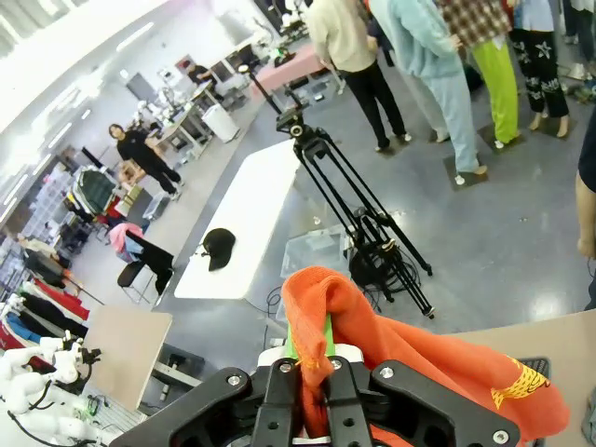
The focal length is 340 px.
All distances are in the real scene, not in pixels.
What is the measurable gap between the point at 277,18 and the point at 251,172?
169.40 inches

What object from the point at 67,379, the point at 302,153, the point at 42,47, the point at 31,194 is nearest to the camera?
the point at 302,153

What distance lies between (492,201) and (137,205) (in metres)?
5.600

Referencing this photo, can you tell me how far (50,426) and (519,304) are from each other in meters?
2.588

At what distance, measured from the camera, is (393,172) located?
9.080ft

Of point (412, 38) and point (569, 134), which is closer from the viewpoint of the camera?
point (412, 38)

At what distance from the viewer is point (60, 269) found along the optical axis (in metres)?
3.294

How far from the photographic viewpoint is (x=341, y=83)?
437.2 cm

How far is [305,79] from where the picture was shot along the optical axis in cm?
488.4

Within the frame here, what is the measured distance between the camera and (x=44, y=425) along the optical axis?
3.793 feet

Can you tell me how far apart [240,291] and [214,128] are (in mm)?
4749

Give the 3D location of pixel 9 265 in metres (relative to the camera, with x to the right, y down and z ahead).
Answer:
(-4.963, 0.723, 4.283)

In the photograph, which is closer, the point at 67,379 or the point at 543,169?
the point at 67,379

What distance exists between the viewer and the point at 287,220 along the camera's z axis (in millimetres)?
3242

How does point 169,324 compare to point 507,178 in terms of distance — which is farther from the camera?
point 507,178

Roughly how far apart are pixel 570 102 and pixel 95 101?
7.238 meters

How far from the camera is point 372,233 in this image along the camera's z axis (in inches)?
59.07

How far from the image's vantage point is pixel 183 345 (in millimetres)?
2949

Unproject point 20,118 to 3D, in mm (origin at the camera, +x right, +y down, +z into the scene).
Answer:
(-3878, -1477, 3410)

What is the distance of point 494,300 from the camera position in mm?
1630

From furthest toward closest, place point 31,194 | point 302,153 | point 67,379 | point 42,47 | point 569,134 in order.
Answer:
point 31,194
point 42,47
point 569,134
point 67,379
point 302,153

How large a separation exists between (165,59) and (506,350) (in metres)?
6.874

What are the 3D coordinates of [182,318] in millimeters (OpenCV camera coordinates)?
(-1180, 967, 3259)
